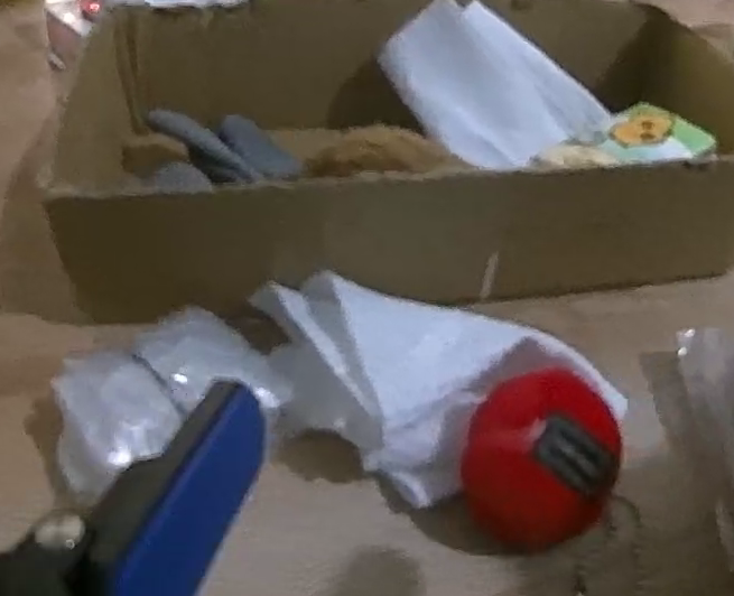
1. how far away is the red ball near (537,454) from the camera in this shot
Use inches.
It's 6.7 inches away.
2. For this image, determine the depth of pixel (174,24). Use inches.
10.7 inches or so.
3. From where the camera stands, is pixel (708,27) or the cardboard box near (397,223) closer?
Should be the cardboard box near (397,223).
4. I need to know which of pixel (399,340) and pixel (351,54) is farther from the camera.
The more distant is pixel (351,54).
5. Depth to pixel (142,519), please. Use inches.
Looks like 3.4 inches.
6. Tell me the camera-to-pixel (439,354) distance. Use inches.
Maybe 7.3 inches.
